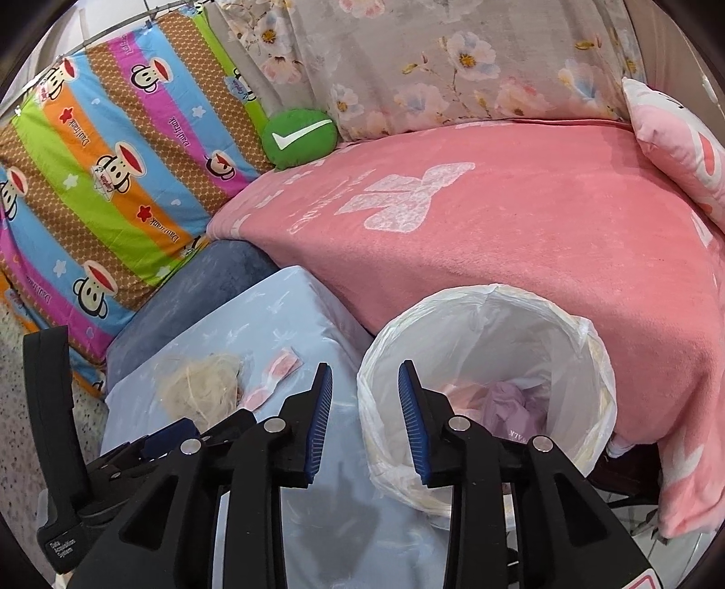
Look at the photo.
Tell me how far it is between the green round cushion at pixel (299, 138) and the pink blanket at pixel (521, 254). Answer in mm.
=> 1141 mm
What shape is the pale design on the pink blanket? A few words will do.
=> A bow shape
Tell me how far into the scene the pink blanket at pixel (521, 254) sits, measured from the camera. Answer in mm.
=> 287 mm
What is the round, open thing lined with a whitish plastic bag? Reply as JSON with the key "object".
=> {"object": "bin"}
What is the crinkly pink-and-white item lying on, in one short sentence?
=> It is lying on a surface draped with a light-blue cover.
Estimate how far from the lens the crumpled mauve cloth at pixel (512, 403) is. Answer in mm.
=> 315 mm
